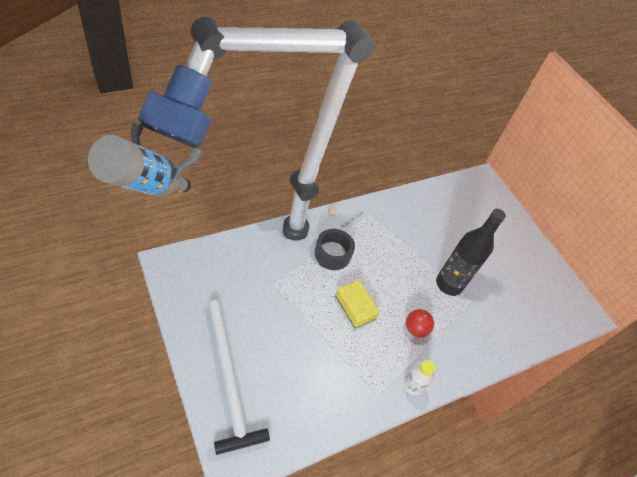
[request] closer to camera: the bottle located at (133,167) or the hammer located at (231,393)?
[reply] The bottle
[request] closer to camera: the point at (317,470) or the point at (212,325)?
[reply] The point at (212,325)
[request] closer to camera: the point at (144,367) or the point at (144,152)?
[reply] The point at (144,152)
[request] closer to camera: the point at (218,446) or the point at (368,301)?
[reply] The point at (218,446)
